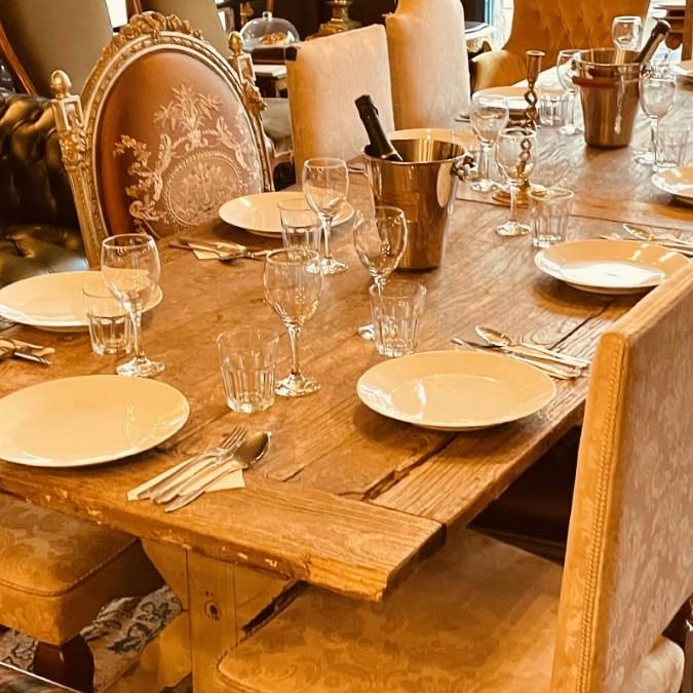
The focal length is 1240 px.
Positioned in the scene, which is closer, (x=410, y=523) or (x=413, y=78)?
(x=410, y=523)

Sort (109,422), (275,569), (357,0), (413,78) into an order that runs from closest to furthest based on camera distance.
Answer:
1. (275,569)
2. (109,422)
3. (413,78)
4. (357,0)

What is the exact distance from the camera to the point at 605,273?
186cm

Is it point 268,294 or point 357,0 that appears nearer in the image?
point 268,294

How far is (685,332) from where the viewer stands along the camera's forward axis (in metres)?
1.21

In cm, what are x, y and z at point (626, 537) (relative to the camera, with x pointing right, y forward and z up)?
(27, 121, -18)

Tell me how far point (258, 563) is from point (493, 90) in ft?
6.92

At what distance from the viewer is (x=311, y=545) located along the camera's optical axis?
122cm

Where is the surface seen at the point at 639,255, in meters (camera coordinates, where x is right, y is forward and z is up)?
(0.45, 1.90, 0.14)

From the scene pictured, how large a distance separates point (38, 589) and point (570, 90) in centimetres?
180

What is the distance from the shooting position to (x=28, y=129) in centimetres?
337

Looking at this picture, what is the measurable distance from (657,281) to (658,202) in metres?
0.48

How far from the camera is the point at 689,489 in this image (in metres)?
1.36

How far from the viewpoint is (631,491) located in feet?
3.92

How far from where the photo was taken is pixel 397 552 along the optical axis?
3.93ft

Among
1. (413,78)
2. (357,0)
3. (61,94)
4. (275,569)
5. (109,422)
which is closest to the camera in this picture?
(275,569)

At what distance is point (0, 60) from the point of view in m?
4.28

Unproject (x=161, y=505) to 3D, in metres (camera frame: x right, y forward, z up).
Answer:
(-0.19, 1.30, -0.16)

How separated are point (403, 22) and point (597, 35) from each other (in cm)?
107

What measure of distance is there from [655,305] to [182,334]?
0.77 metres

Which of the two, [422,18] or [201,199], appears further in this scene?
[422,18]

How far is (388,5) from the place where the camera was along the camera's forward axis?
18.8 ft

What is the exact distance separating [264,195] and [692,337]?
118cm
